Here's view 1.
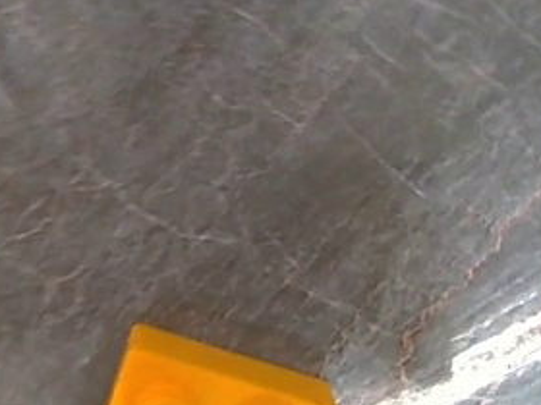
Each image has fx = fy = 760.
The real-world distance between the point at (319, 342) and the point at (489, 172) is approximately 3.4 centimeters.
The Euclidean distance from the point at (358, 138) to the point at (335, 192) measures 0.8 centimeters.
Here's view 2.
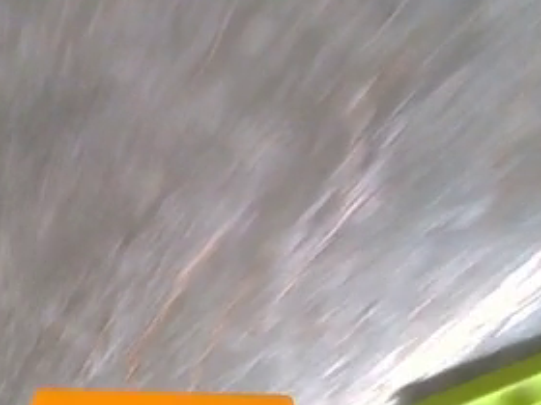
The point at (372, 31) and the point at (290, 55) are 2.0 centimeters apart.
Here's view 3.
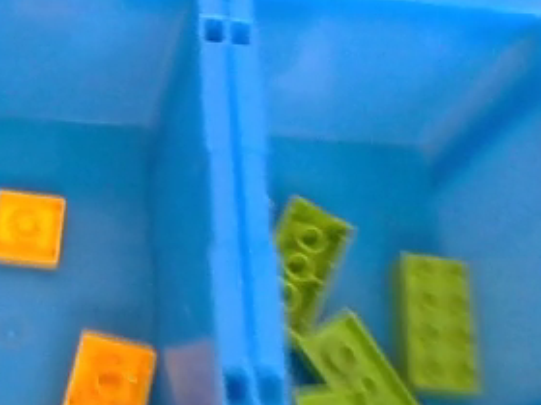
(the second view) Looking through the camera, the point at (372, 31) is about 17.7 centimeters away.
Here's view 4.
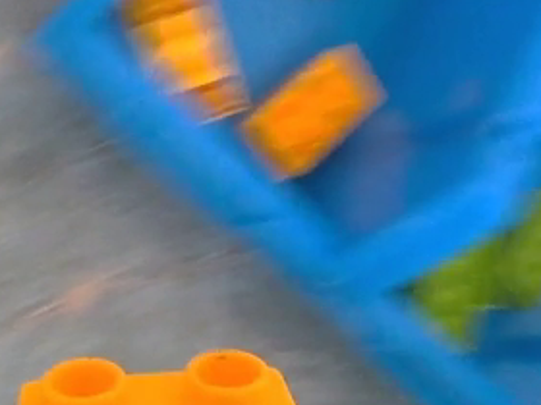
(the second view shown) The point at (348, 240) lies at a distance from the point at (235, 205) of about 2.8 centimeters.
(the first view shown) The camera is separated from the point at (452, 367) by 11.9 centimeters.
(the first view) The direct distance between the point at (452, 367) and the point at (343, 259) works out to 2.4 centimeters.
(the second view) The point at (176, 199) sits 16.8 centimeters from the camera.
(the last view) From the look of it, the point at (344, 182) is 34.4 centimeters from the camera.
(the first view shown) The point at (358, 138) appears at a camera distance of 10.9 centimeters.
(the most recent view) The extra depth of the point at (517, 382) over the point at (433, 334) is 7.7 centimeters.
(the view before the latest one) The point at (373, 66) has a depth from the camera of 36.2 centimeters.
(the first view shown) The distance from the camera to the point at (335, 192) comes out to 11.1 centimeters.
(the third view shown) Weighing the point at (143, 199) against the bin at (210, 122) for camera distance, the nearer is the bin at (210, 122).
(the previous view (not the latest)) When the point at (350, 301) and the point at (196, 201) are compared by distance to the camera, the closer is the point at (196, 201).
